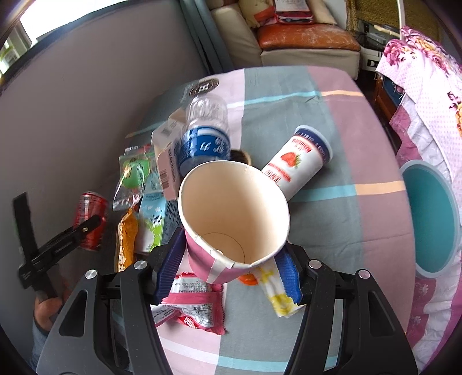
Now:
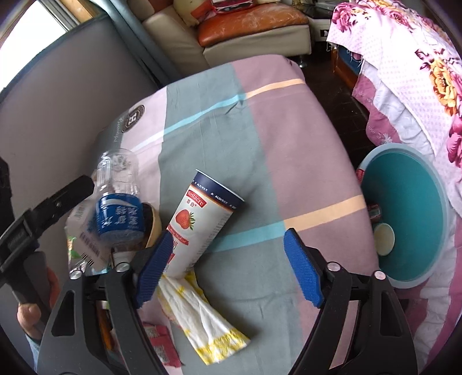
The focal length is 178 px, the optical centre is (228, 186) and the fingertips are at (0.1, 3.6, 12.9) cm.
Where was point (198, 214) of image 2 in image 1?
[304, 157]
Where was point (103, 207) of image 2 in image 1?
[196, 136]
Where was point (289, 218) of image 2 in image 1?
[359, 184]
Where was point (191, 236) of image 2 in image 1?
[294, 174]
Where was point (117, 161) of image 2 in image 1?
[211, 105]
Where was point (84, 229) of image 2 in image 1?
[171, 147]
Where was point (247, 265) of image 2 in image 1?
[324, 216]
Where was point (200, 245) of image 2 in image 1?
[296, 186]
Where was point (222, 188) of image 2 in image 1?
[323, 143]
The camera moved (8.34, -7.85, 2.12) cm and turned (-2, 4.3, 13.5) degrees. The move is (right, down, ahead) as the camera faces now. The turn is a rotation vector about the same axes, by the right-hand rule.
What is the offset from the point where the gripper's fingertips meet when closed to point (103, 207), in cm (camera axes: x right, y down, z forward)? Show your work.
In image 1: (196, 136)
Lens distortion: too large to triangulate
Depth: about 16.7 cm
Right of the camera: about -14.5 cm
Down from the camera: about 2.5 cm
From the fingertips = (right, down, depth) - fingertips = (-14.5, 2.5, 16.7) - (0.1, 3.6, 12.9) = (-14.6, -1.1, 3.8) cm
Is that point where the fingertips would close? no
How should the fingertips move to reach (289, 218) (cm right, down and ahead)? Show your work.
In image 1: (359, 184)
Lens distortion: too large to triangulate
Depth: about 17.2 cm
Right of the camera: about 6.2 cm
Down from the camera: about 3.3 cm
From the fingertips = (right, down, depth) - fingertips = (6.2, 3.3, 17.2) - (0.1, 3.6, 12.9) = (6.1, -0.3, 4.3) cm
Is that point where the fingertips would close? no
